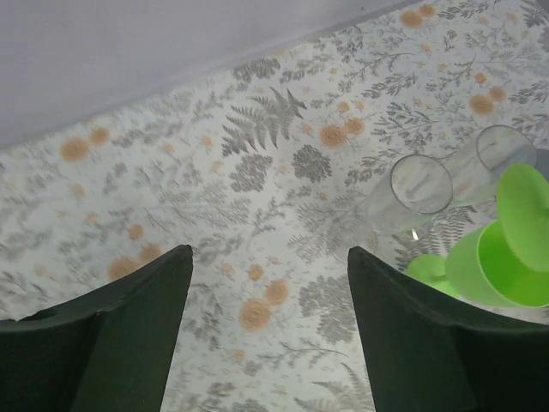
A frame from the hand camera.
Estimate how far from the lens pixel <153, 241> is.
455 millimeters

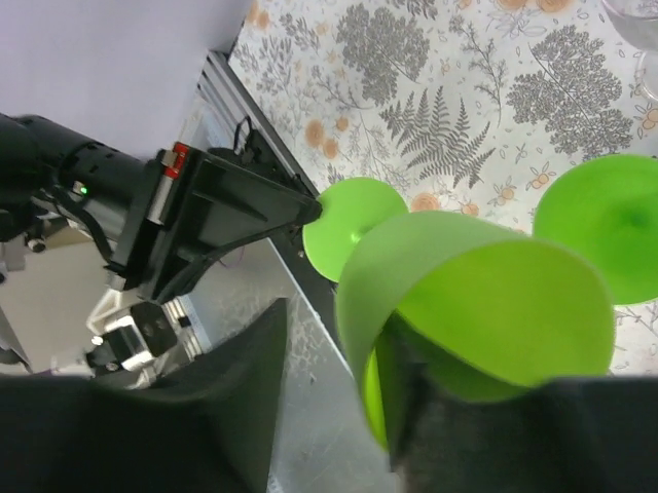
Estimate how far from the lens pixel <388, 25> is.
489 millimeters

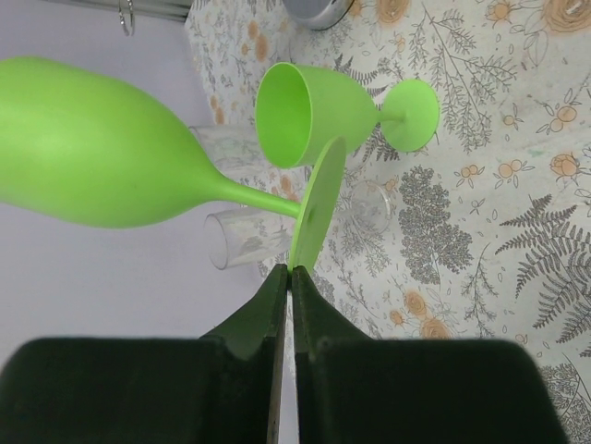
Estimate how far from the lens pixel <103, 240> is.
615 millimeters

